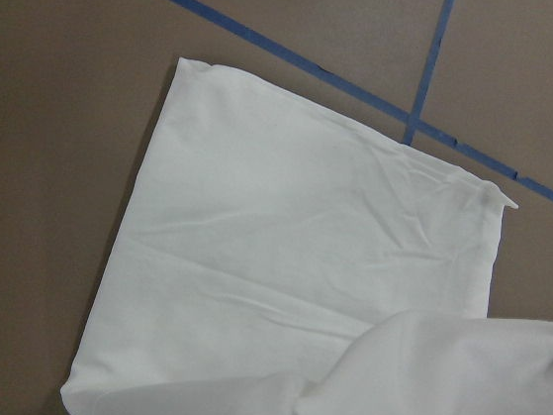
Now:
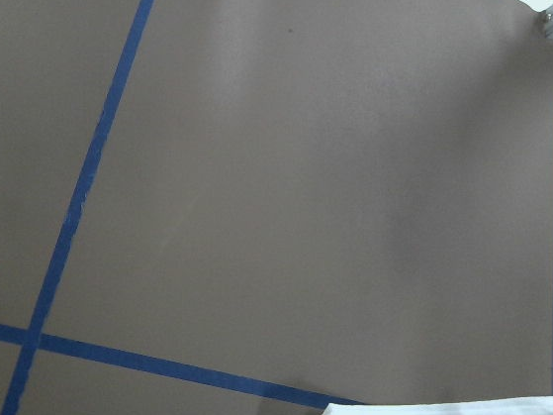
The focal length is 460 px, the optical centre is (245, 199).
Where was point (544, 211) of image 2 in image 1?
out of view
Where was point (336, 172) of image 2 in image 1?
out of view
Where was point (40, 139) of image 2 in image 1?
out of view
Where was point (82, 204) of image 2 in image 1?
out of view
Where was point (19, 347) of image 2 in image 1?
out of view
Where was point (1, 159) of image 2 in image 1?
out of view
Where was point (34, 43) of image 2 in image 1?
out of view
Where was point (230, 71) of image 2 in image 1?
out of view
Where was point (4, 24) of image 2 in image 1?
out of view
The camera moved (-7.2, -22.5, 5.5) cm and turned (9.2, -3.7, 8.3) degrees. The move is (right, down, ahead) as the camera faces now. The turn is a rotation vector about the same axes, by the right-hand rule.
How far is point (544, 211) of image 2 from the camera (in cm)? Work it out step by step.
In image 1: out of view, so can't triangulate
Depth by eye ≈ 40.6 cm
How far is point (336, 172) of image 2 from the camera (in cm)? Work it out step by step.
In image 1: out of view, so can't triangulate
Depth by eye ≈ 37.2 cm
